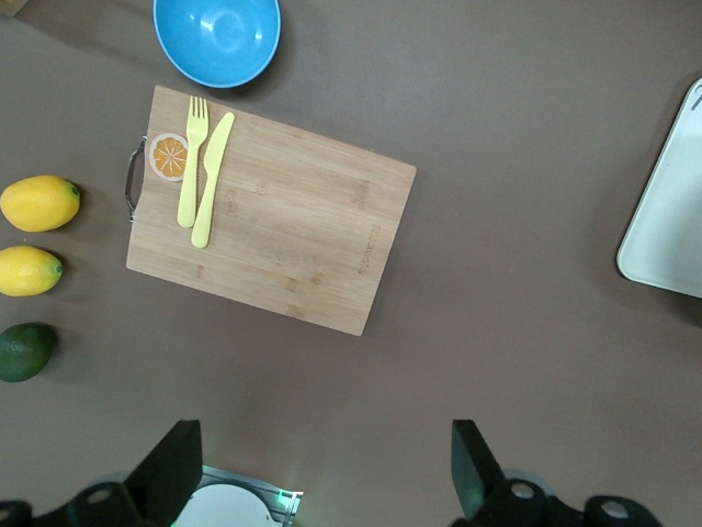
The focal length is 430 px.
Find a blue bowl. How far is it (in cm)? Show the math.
Location: (221, 43)
Endpoints: (161, 43), (278, 43)
Apparent span = 278 - 161 = 117 px
Physical span ≈ 12.6 cm
Depth = focal length * physical span / apparent span = 430 * 12.6 / 117 = 46.3 cm
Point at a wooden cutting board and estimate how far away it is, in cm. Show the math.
Location: (310, 205)
Endpoints: (234, 299), (287, 126)
Apparent span = sqrt((287 - 234)^2 + (299 - 126)^2) = 181 px
Physical span ≈ 23.7 cm
Depth = focal length * physical span / apparent span = 430 * 23.7 / 181 = 56.3 cm
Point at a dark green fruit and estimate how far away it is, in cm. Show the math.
Location: (27, 345)
Endpoints: (29, 323), (29, 378)
Apparent span = 378 - 323 = 55 px
Physical span ≈ 7.3 cm
Depth = focal length * physical span / apparent span = 430 * 7.3 / 55 = 57.1 cm
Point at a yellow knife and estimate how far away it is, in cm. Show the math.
Location: (217, 142)
Endpoints: (196, 246), (223, 116)
Apparent span = sqrt((223 - 196)^2 + (246 - 116)^2) = 133 px
Physical span ≈ 16.6 cm
Depth = focal length * physical span / apparent span = 430 * 16.6 / 133 = 53.7 cm
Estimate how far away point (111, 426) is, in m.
0.65
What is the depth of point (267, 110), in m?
0.52
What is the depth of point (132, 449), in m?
0.66
